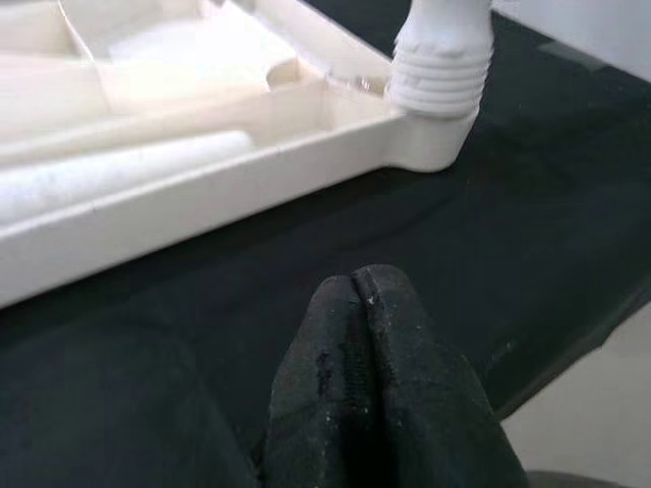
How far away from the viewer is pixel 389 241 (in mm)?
222

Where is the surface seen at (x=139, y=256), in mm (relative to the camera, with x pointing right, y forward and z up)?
(-92, 198, -9)

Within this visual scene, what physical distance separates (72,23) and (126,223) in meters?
0.204

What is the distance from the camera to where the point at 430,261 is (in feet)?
0.705

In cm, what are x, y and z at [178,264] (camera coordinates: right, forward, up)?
(-7.4, 19.9, -1.3)

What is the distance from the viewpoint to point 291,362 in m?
0.068

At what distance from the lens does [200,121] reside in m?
0.224

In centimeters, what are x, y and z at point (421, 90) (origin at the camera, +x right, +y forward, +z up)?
(4.7, 21.3, 7.6)

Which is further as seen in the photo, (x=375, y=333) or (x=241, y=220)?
(x=241, y=220)

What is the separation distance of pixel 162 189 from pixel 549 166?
0.246 metres

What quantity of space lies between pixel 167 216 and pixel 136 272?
3.2 cm

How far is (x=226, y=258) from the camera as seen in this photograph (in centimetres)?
20.4

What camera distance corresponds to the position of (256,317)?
0.184 metres

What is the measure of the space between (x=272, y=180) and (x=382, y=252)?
0.069m

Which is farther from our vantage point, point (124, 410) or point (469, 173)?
point (469, 173)

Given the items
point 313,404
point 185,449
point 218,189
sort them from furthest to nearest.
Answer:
point 218,189 → point 185,449 → point 313,404

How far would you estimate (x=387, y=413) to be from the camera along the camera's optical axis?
60mm

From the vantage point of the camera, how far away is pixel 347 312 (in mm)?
75

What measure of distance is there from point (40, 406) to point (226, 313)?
0.076m

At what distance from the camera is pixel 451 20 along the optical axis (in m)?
0.200

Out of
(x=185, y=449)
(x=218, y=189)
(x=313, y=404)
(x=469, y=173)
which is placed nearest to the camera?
(x=313, y=404)

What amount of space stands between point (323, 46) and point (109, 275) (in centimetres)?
21.7

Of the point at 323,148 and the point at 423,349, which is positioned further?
the point at 323,148
